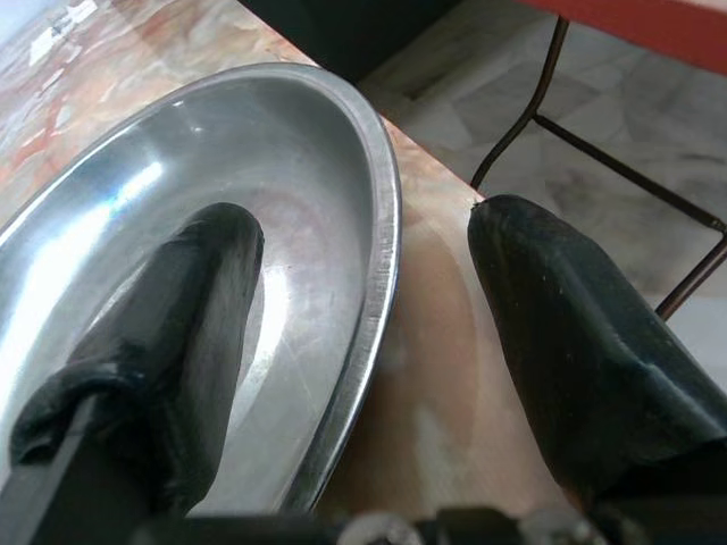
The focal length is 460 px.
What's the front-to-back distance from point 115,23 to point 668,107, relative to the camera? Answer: 43.3 cm.
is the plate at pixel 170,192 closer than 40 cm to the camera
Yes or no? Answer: Yes.
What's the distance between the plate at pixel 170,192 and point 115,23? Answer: 38.5 cm.
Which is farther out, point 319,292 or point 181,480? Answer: Point 319,292.
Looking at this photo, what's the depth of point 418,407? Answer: 9.8 cm.
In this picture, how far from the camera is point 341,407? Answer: 8.0 cm.
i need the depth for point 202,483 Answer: 6.4 cm.
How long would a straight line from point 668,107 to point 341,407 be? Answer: 107.3 cm.
